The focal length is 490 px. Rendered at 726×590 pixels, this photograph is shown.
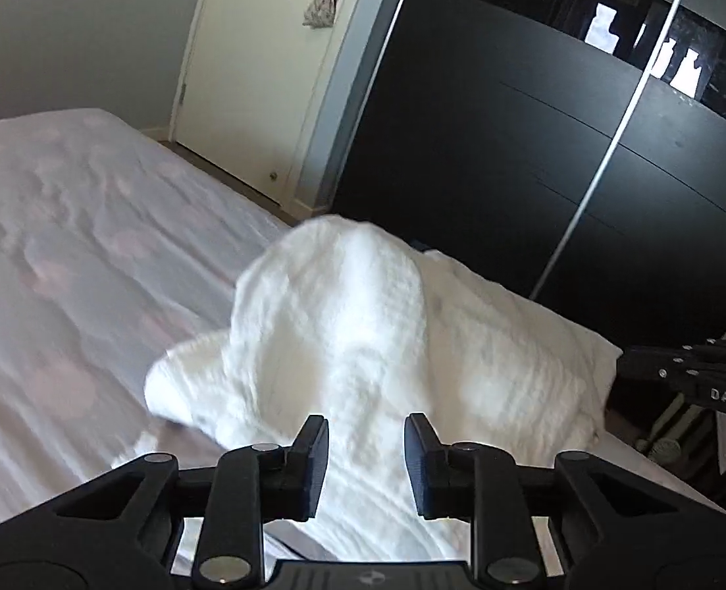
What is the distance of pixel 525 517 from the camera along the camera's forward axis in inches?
2.81

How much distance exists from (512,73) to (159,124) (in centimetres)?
157.7

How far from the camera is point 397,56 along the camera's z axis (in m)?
1.50

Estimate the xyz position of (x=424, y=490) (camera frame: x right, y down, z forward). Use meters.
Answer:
(0.013, 0.042, 0.099)

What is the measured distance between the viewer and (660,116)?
112.1 centimetres

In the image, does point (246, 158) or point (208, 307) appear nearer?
point (208, 307)

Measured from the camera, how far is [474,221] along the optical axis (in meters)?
1.56

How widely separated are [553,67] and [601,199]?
419 mm

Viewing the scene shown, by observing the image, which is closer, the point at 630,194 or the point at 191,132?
the point at 630,194

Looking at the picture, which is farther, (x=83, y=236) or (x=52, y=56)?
(x=52, y=56)

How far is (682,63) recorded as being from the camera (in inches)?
40.62

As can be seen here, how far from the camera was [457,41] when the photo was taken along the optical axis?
1.38 metres

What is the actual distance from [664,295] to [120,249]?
4.636 feet

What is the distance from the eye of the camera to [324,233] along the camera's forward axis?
32.7 cm

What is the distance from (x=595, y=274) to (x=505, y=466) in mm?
1466

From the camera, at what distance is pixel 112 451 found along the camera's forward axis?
37.0 centimetres

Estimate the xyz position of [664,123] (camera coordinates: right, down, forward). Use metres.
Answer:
(0.847, -0.488, 1.121)

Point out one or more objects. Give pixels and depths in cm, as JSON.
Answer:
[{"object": "towel", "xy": [341, 344], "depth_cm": 27.0}, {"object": "bed", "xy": [6, 278], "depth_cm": 47.7}, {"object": "wardrobe", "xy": [663, 132], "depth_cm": 113.1}]
